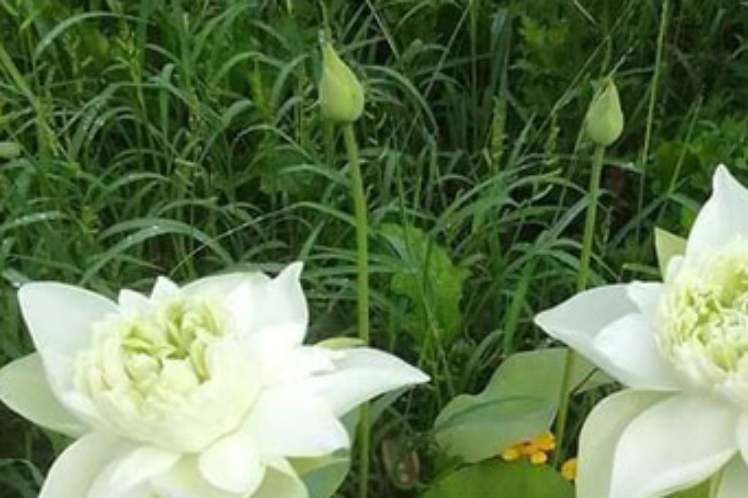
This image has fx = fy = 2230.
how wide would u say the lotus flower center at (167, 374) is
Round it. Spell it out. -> Seven centimetres
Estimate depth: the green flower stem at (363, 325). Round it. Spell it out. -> One hundred eight centimetres
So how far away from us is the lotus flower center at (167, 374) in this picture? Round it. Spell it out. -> Eighty-two centimetres
